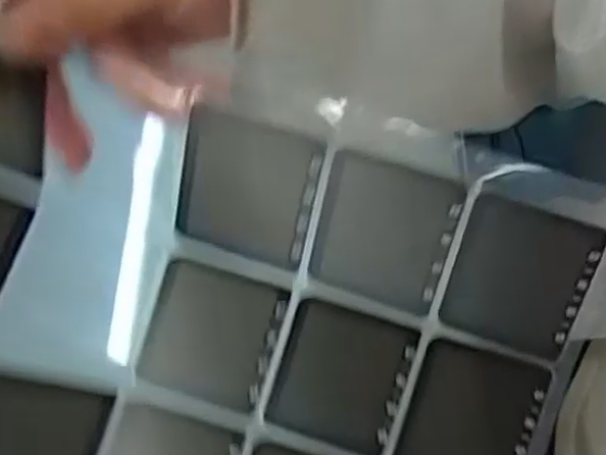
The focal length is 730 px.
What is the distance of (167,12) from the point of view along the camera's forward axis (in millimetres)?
278

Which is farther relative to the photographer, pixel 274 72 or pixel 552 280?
pixel 274 72

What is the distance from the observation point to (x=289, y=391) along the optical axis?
285mm

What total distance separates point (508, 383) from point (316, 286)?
83 mm

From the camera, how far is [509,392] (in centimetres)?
26.8

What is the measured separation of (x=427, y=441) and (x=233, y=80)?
163mm

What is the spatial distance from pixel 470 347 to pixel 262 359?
81mm

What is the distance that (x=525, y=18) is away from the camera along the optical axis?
14.33 inches

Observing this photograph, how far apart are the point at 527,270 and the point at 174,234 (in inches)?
5.33

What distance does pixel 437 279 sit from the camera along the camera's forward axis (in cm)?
27.0

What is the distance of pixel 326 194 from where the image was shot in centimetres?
27.2

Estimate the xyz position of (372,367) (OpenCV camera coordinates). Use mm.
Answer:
(27, 55, 279)

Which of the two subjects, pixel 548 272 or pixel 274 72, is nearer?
pixel 548 272

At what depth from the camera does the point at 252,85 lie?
0.314m

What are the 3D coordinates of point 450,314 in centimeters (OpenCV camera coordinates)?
(5.6, 3.3, 27.2)

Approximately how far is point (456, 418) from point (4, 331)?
16.6cm

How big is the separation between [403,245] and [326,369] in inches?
2.27

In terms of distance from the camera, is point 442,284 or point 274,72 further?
point 274,72

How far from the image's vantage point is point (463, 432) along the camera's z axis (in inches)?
10.67

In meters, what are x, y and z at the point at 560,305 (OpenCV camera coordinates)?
(0.095, 0.028, 0.259)

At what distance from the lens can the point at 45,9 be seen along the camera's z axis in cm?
27.6
